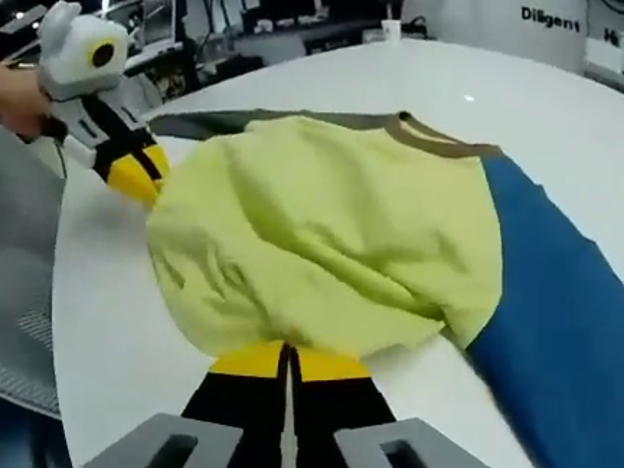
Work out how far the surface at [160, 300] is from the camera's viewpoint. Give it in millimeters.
186mm.

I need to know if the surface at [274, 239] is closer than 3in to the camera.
No.

